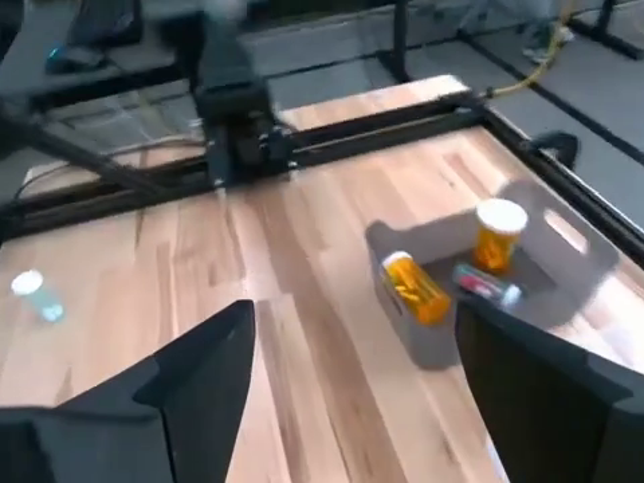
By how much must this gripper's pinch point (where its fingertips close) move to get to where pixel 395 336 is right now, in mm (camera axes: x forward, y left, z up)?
(325, -63, -76)

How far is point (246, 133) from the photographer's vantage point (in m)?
0.60

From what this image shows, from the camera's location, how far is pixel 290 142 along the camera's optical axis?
0.66 m

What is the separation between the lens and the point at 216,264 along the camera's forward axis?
0.53m

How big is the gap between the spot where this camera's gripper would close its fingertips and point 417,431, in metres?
0.30

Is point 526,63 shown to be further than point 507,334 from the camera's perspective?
Yes

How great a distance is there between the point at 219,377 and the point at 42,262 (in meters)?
0.59

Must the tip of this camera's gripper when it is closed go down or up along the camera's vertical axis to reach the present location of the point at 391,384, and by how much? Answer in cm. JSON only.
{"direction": "down", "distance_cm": 11.3}

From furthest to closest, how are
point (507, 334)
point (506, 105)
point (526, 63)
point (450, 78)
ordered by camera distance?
point (526, 63) > point (506, 105) > point (450, 78) > point (507, 334)

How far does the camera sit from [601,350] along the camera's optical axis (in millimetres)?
402

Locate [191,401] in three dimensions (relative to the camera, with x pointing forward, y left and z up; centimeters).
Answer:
(6.6, 2.0, -2.5)

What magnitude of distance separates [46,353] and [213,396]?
479mm

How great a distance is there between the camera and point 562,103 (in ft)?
7.75

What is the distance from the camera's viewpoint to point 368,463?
13.86 inches

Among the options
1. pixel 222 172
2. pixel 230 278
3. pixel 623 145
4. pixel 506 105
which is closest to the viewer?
pixel 230 278

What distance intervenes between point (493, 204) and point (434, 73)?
257.5cm

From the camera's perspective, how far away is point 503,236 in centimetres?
43.6

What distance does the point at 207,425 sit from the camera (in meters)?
0.07

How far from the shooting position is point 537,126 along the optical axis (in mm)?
2227

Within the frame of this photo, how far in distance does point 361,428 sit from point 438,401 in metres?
0.07

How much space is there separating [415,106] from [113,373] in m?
0.58

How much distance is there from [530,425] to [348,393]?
1.108ft

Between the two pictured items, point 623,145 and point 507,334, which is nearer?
point 507,334

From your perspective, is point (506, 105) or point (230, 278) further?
point (506, 105)

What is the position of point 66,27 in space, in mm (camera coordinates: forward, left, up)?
(1028, 613, 513)

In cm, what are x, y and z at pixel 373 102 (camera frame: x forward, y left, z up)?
(76.1, -9.1, 24.4)

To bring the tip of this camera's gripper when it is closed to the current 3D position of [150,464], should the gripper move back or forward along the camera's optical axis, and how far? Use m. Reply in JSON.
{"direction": "back", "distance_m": 0.055}
